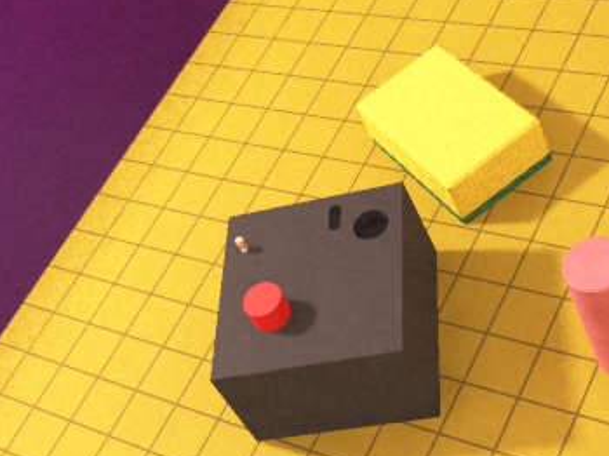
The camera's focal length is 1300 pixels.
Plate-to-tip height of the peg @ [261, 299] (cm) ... 1.5cm
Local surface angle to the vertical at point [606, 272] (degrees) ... 90°
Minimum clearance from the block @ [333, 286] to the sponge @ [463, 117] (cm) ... 2.4cm
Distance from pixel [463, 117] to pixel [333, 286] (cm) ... 15.5cm
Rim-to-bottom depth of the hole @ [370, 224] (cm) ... 1.2cm
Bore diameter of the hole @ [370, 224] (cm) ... 2.1cm
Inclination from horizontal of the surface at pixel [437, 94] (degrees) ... 0°
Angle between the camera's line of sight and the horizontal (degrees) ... 46°
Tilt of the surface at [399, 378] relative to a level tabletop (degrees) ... 90°
